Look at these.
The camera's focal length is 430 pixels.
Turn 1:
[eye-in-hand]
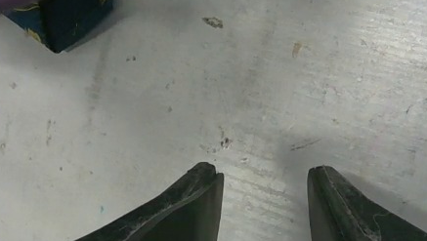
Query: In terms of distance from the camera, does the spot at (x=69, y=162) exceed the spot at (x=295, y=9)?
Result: yes
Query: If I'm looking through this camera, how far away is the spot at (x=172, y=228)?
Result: 8.9 centimetres from the camera.
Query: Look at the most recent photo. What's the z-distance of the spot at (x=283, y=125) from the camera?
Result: It's roughly 17.7 centimetres from the lens.
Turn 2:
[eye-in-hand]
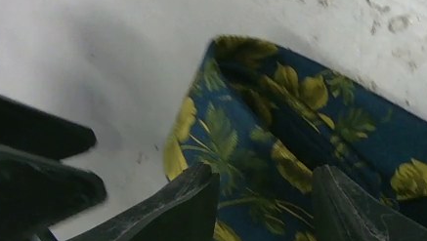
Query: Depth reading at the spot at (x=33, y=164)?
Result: The spot at (x=33, y=164) sits about 17.3 centimetres away.
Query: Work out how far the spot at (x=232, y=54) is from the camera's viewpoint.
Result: Around 19.7 centimetres.
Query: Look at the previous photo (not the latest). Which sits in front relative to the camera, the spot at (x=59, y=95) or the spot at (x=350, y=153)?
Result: The spot at (x=350, y=153) is closer to the camera.
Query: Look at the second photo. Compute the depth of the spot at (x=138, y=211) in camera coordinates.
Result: 9.9 centimetres.
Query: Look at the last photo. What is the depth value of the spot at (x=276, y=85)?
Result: About 20.2 centimetres from the camera.
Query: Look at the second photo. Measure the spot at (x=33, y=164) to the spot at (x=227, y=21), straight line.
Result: About 12.5 centimetres.
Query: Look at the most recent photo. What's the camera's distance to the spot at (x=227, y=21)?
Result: Approximately 24.0 centimetres.
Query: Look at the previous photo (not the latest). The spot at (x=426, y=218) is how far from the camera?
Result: Roughly 14.8 centimetres from the viewpoint.
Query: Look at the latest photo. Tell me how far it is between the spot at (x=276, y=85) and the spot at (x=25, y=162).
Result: Roughly 11.0 centimetres in a straight line.
